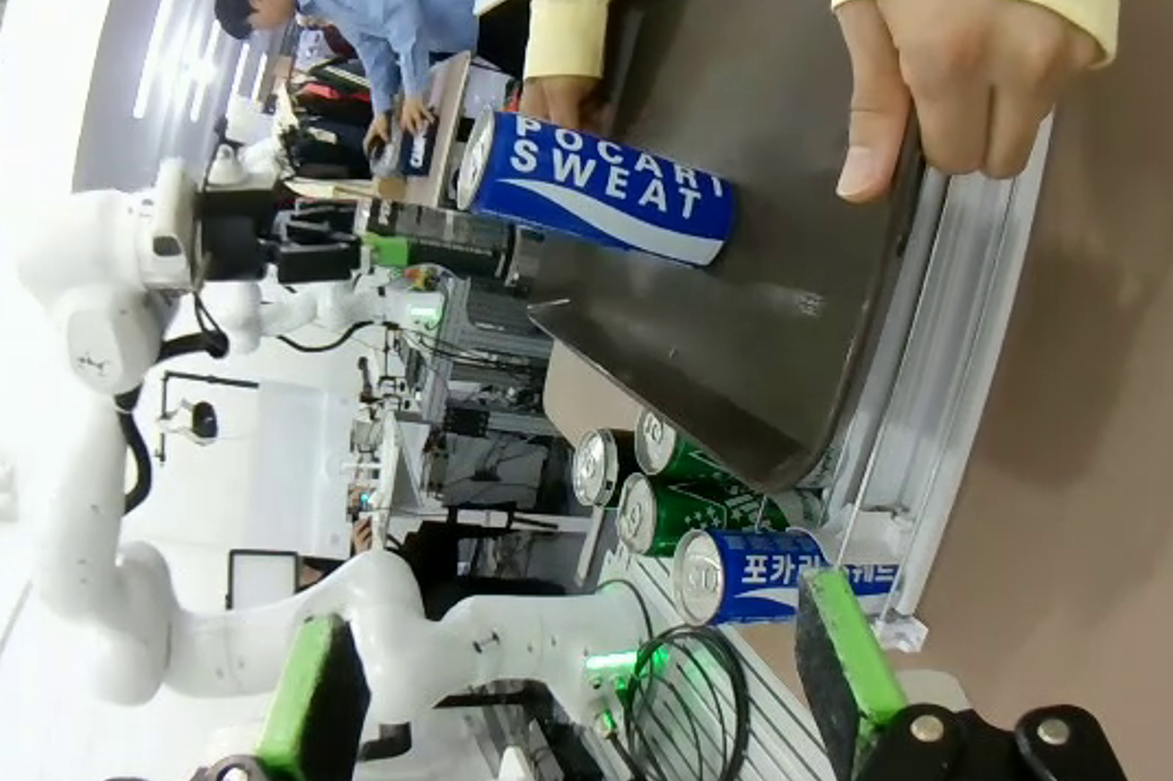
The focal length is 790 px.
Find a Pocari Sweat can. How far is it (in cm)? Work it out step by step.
Pixel: (537, 176)
Edges: (586, 236), (610, 143)
Apparent size = sqrt((610 - 586)**2 + (236 - 143)**2) = 96 px
True size ~ 4.9 cm
Distance = focal length * true size / apparent size = 790 * 4.9 / 96 = 40.3 cm
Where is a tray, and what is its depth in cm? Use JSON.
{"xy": [747, 351], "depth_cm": 40.0}
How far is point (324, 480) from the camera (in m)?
2.895
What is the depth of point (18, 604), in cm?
302.9
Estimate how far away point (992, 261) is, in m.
0.424
